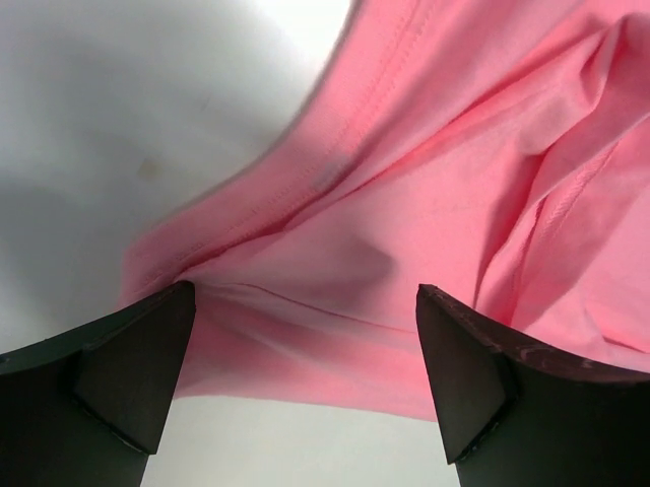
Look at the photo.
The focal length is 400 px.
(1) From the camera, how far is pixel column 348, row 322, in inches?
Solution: 6.8
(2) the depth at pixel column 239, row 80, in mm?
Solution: 119
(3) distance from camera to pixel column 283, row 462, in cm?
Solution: 24.0
